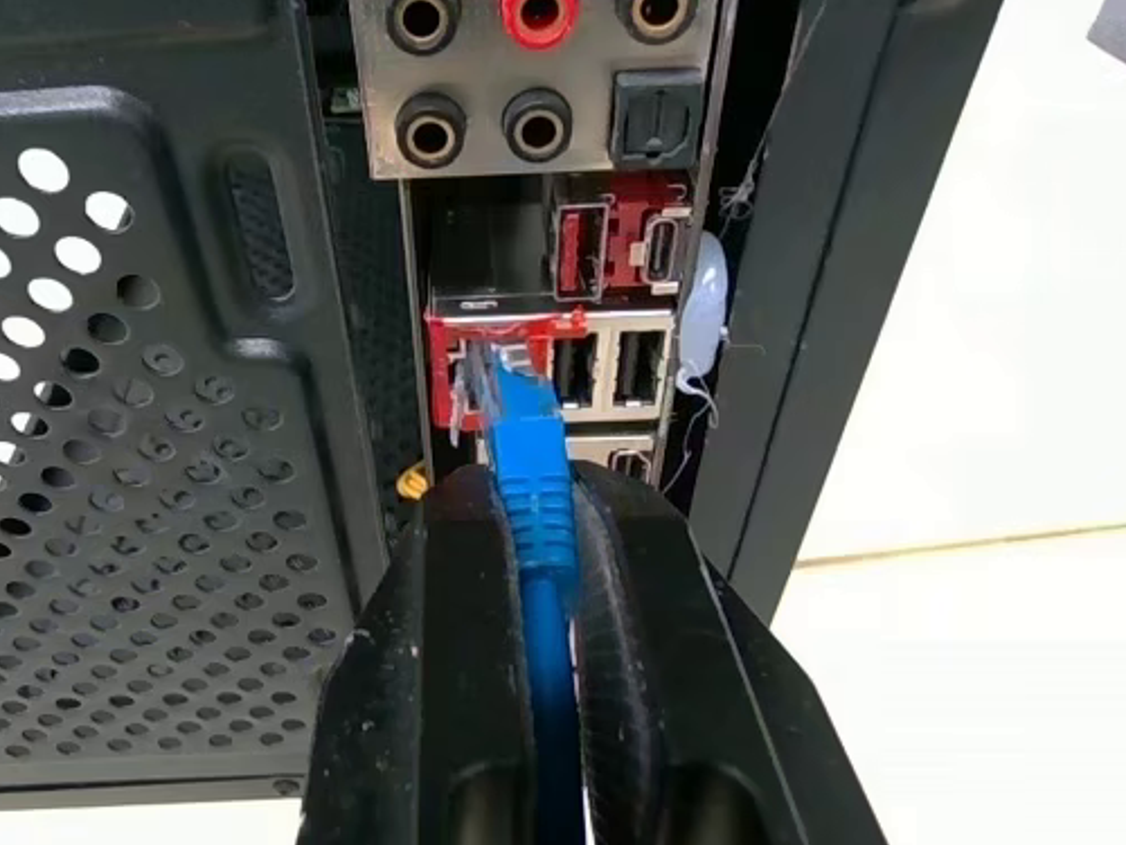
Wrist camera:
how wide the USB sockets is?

15 millimetres.

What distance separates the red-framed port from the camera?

119 millimetres.

